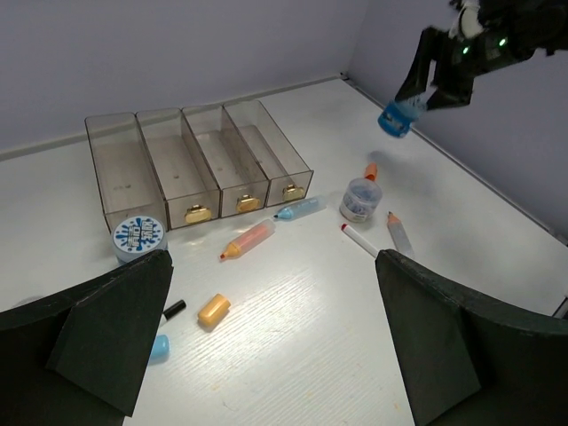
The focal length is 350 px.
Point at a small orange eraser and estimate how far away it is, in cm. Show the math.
Pixel: (216, 310)
Endpoints: (201, 324), (227, 299)
Size in the image = √((227 - 201)² + (324 - 299)²) = 36 px
Physical size ≈ 4.3 cm
Depth = focal length · physical size / size in the image = 350 · 4.3 / 36 = 41.8 cm
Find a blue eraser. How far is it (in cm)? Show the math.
Pixel: (161, 348)
Endpoints: (159, 335), (159, 358)
Size in the image = 358 - 335 = 23 px
Physical size ≈ 2.5 cm
Depth = focal length · physical size / size in the image = 350 · 2.5 / 23 = 38.0 cm
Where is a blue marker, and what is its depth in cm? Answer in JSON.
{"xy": [308, 206], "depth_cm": 59.0}
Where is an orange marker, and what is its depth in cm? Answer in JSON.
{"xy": [259, 232], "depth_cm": 53.4}
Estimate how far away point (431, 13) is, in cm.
75.2
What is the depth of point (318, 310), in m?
0.479
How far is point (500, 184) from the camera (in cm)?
76.9
